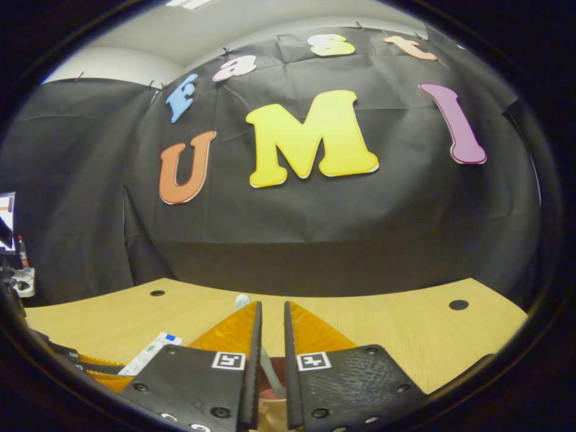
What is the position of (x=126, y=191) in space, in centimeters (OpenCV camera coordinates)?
(-81.3, -15.0, 70.8)

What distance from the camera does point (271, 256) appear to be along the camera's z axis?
18.03 inches

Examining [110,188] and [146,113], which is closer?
[110,188]

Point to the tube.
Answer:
(152, 353)

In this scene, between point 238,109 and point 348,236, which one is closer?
point 348,236

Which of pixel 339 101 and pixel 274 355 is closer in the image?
pixel 274 355

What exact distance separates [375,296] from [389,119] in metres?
0.492

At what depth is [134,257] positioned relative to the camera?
2.149 feet

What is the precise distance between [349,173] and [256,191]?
0.242 m

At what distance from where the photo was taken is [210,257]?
517 millimetres

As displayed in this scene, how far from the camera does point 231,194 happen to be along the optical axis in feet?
1.724

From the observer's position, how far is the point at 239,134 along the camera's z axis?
0.550 meters

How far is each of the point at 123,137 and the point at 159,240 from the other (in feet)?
2.336

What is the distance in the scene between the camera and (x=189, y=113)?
2.127 feet

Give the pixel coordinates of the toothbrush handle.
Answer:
[269, 368]

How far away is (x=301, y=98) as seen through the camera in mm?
478

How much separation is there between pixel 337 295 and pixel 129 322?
1.668 feet

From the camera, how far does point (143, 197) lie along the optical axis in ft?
2.230

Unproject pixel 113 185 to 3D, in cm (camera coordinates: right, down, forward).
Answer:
(-80.6, -17.6, 60.4)
